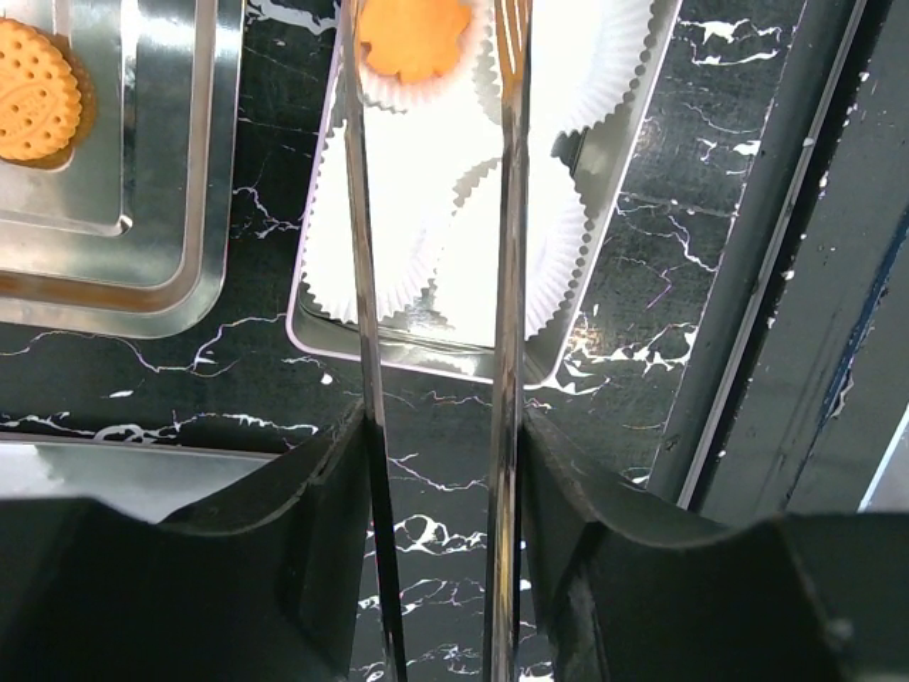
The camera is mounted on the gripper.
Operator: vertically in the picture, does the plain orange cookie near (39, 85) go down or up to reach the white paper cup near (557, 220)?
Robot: Down
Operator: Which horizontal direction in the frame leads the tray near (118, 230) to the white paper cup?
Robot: Right
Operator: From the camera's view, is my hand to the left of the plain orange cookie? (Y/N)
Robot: N
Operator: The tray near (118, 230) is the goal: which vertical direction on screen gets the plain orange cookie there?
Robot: Down
